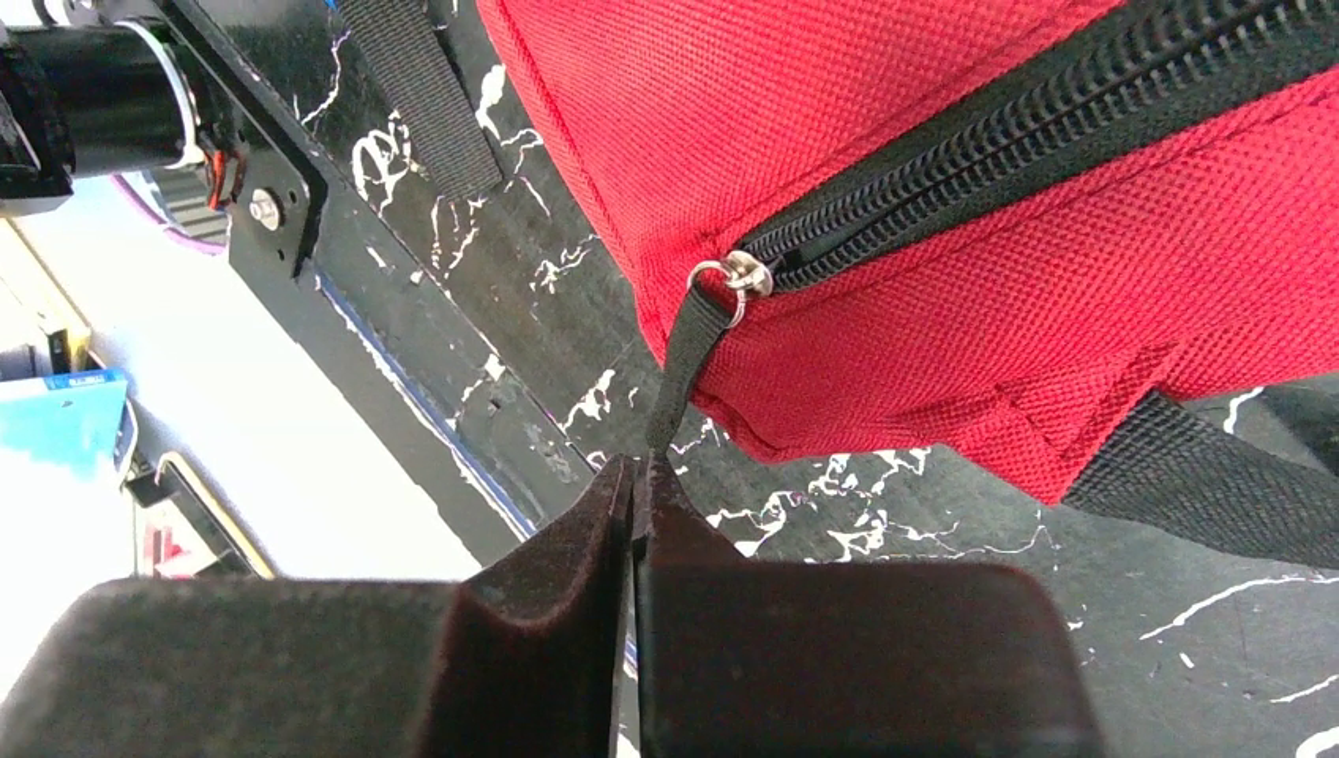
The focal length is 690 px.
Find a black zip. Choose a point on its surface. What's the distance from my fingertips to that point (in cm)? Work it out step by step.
Where the fingertips would meet: pixel (634, 467), depth ≈ 14.9 cm
Black zip: pixel (1173, 59), depth ≈ 7.1 cm
Ahead = object depth − fingertip depth = 7.1 − 14.9 = -7.8 cm
Right of the fingertips ≈ 6.0 cm
Down from the fingertips ≈ -5.2 cm
Distance = √(ahead² + right² + down²) = √((-7.8)² + 6.0² + (-5.2)²) = 11.1 cm
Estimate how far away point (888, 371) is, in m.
0.12
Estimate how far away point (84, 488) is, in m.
0.69
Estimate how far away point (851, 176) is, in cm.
10.0
